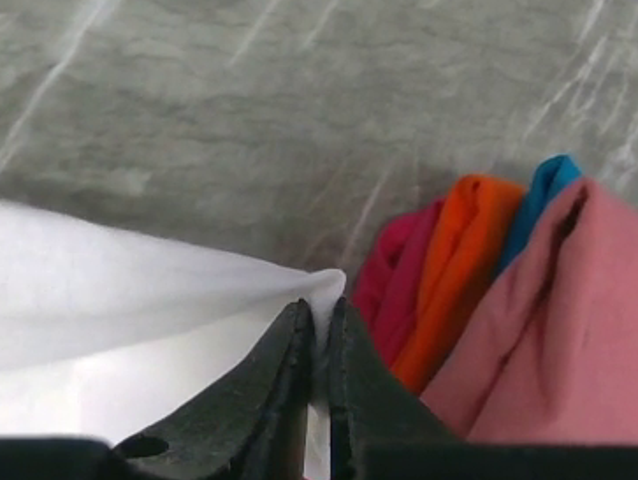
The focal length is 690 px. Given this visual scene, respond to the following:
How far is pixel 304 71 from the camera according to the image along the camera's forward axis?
23.1cm

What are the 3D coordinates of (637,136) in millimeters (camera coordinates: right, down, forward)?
(144, -47, 305)

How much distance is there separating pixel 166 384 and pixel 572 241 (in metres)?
0.12

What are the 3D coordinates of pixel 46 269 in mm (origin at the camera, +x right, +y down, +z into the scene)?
(-71, 8, 183)

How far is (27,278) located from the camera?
18.1 cm

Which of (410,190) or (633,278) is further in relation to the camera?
(410,190)

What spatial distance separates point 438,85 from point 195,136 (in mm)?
93

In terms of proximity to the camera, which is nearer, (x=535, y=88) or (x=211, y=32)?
(x=211, y=32)

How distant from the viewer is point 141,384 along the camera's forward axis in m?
0.20

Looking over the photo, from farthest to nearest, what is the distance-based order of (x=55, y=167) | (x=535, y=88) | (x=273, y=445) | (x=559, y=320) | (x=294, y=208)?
1. (x=535, y=88)
2. (x=294, y=208)
3. (x=55, y=167)
4. (x=559, y=320)
5. (x=273, y=445)

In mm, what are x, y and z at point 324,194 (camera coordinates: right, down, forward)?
(2, -16, 243)

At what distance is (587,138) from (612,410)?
0.456 feet

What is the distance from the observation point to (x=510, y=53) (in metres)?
0.27

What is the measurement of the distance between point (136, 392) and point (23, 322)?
0.04 meters

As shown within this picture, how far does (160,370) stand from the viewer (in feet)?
0.64

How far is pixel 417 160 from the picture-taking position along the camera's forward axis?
0.841ft

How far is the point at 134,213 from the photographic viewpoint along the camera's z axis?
21.6 centimetres

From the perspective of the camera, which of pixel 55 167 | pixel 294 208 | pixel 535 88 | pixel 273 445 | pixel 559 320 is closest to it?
pixel 273 445

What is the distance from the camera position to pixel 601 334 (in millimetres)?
183

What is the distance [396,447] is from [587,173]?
28.8 centimetres

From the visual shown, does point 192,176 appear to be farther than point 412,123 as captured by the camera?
No

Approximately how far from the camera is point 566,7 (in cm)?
27.3

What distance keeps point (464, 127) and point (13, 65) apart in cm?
15.7
